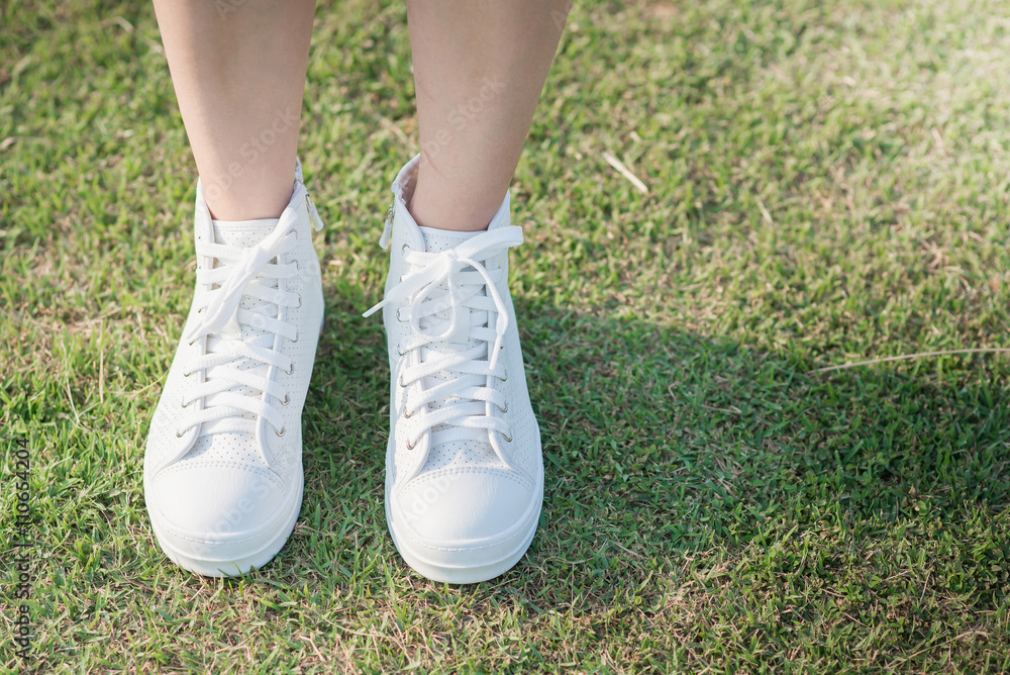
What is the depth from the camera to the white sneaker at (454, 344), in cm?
107.5
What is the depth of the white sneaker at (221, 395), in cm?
106.8
